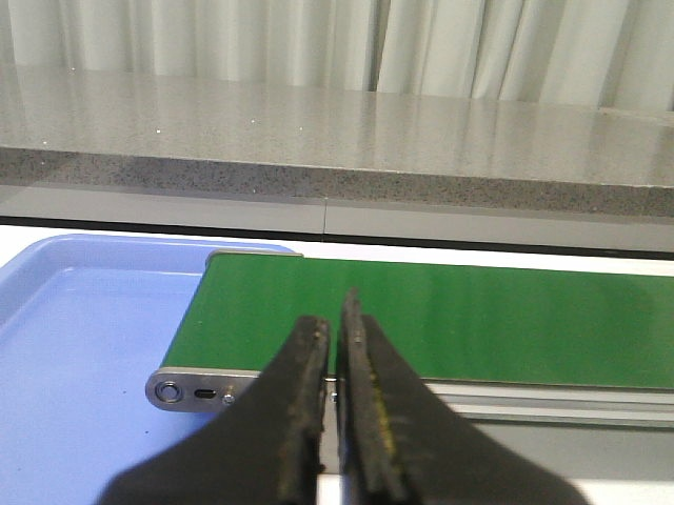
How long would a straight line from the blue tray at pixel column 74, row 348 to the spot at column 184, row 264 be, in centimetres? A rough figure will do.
approx. 14 cm
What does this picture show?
A dark gripper reaches towards a flat green panel with a metal edge, beside a blue tray-like surface, with a speckled stone slab and pale curtain-like folds behind.
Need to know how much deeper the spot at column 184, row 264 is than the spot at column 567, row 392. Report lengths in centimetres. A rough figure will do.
approx. 22 cm
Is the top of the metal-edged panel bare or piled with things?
It is bare, with nothing seen resting on it.
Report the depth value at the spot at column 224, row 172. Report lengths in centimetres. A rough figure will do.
approx. 59 cm
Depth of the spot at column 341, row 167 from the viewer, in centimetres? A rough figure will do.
approx. 60 cm
